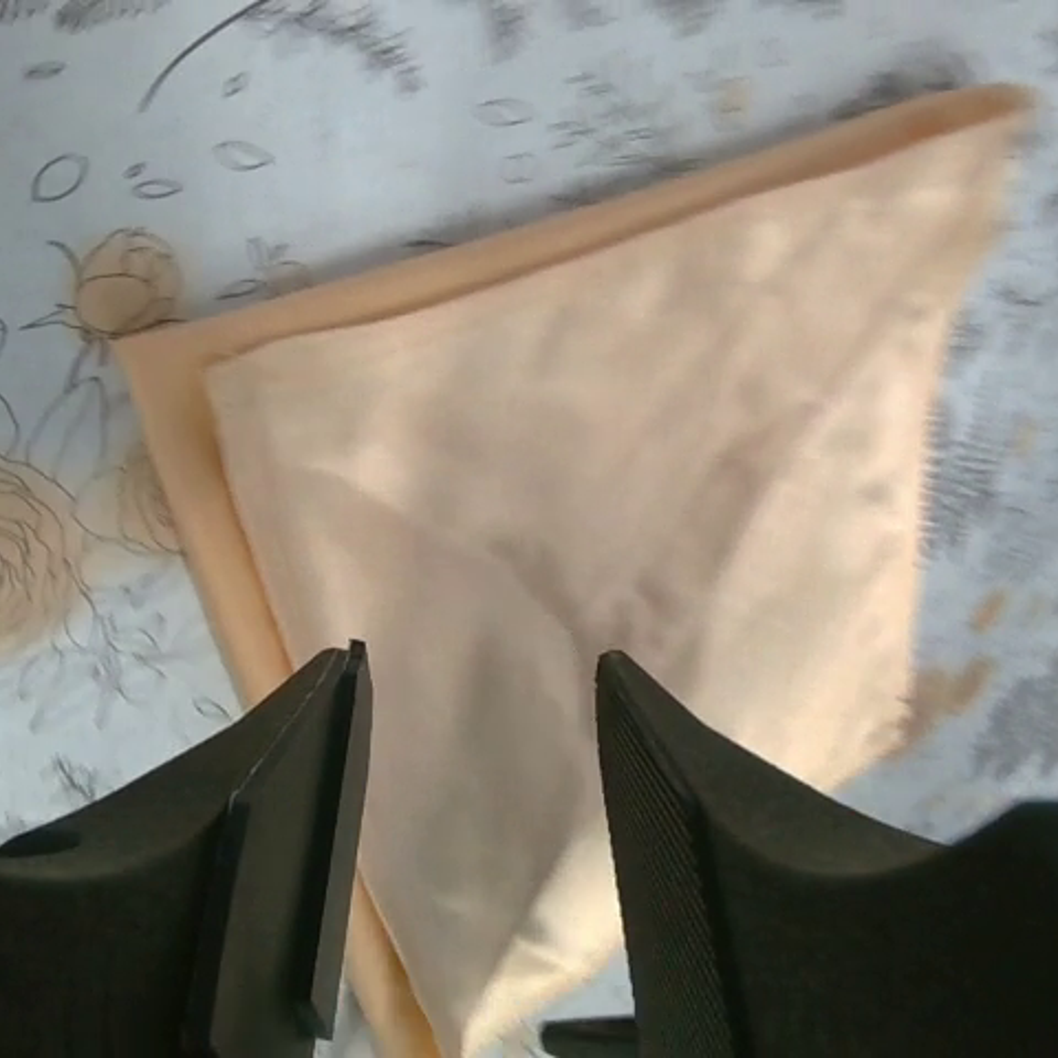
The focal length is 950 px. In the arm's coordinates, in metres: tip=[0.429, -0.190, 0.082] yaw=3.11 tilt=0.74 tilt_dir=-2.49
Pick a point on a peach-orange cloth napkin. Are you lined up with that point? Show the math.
Peach-orange cloth napkin: at (541, 450)
Going straight down, the gripper lands at: (306, 526)
Error right in the picture ≈ 0.059 m
Error up in the picture ≈ 0.005 m
Picture right, in the arm's axes = (cos(yaw), sin(yaw)) = (cos(3.11), sin(3.11)) = (-1.000, 0.032)
Picture up, in the arm's axes = (-sin(yaw), cos(yaw)) = (-0.032, -1.000)
Move = error right × picture right + error up × picture up = 0.059 × (-1.000, 0.032) + 0.005 × (-0.032, -1.000) = (-0.059, -0.003) m
Goal = tip + move = (0.429, -0.190) + (-0.059, -0.003) = (0.370, -0.193) m
Length of the move = √((-0.059)² + (-0.003)²) = 0.059 m
Lined up (within 0.02 m)? 0.059 ≥ 0.02, so no
